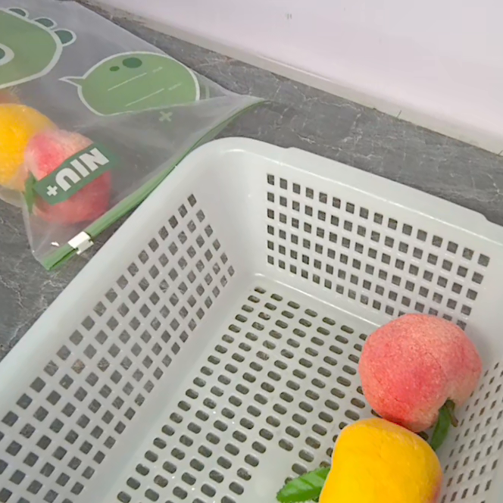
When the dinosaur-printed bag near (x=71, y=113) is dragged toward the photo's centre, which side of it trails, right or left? Left.
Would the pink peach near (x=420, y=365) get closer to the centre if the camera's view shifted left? No.
